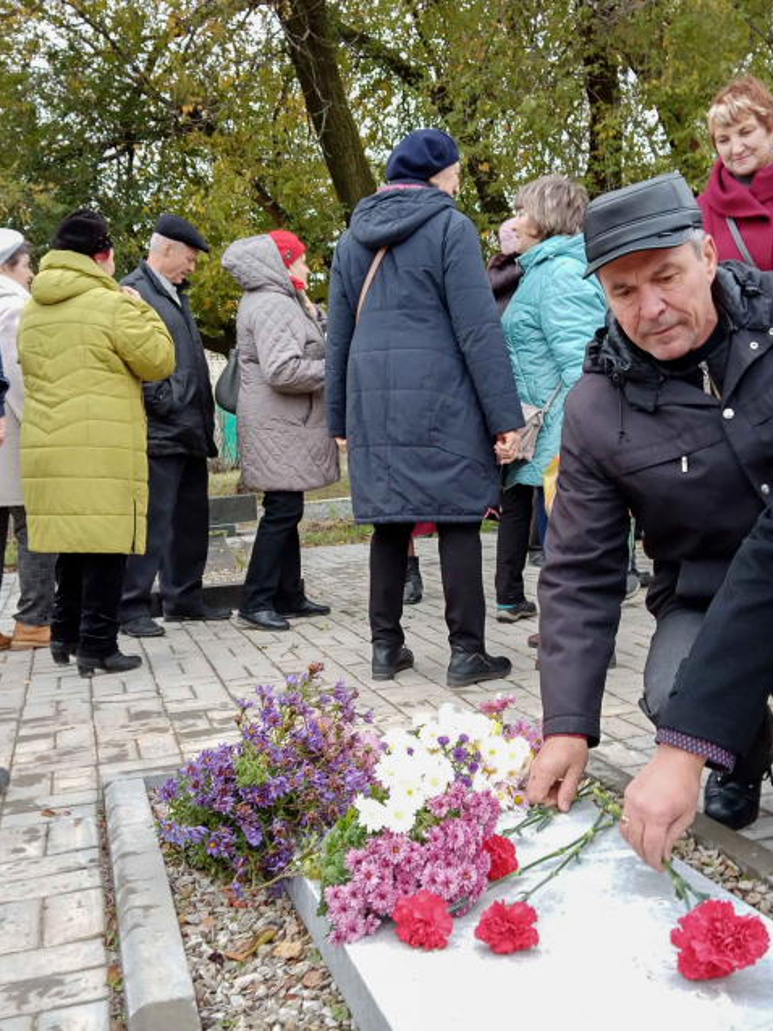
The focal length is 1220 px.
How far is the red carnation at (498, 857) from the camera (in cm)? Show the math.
Edge pixels: (495, 834), (495, 880)
Physical size ≈ 10.3 cm
Apparent size = 880 - 834 = 46 px
Depth = focal length · physical size / apparent size = 1220 · 10.3 / 46 = 273.2 cm
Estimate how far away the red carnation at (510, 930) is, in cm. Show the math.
Edge pixels: (474, 932), (537, 932)
Physical size ≈ 12.3 cm
Apparent size = 537 - 474 = 63 px
Depth = focal length · physical size / apparent size = 1220 · 12.3 / 63 = 238.2 cm
